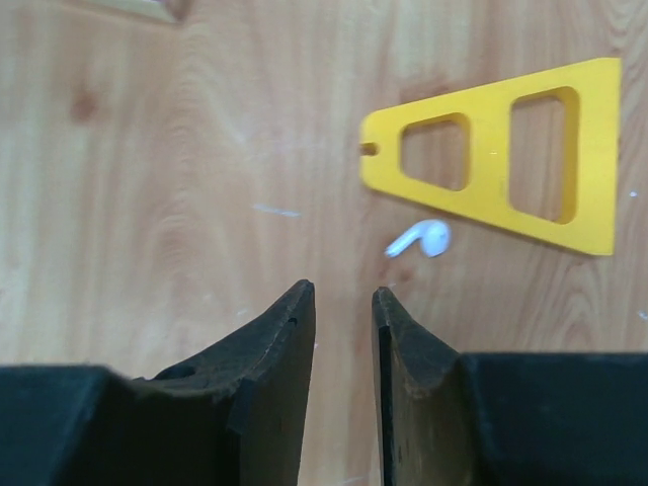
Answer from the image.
Prompt: Do you need to move left to be aligned with the white earbud?
Response: no

Prompt: How far forward must the end effector still travel before its fingertips come level with the white earbud, in millimetres? Roughly is fine. Answer in a sentence.
Response: To be level with the white earbud, the gripper must still advance 63 mm.

